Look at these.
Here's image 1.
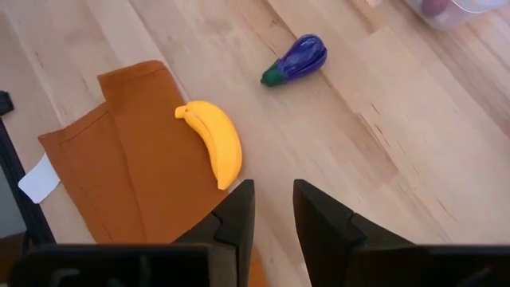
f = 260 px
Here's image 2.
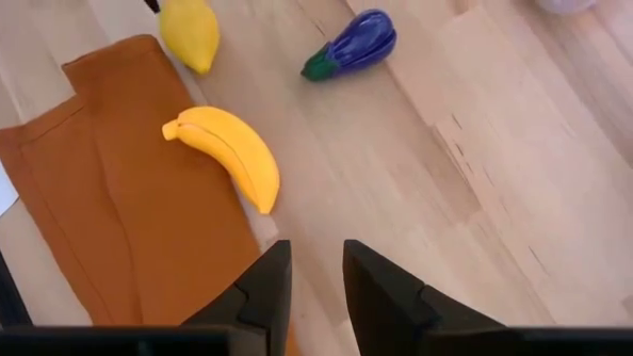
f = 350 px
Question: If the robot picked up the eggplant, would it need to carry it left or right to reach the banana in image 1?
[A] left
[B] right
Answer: A

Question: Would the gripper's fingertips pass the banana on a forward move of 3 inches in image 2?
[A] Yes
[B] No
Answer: B

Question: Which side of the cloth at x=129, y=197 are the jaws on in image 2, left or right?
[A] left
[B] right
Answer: B

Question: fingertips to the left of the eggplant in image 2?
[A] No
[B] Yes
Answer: B

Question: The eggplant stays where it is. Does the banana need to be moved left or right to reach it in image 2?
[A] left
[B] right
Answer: B

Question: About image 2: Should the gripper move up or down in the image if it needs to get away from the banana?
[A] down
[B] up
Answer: A

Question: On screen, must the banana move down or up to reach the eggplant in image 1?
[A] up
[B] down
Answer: A

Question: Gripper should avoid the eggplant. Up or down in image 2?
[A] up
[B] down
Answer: B

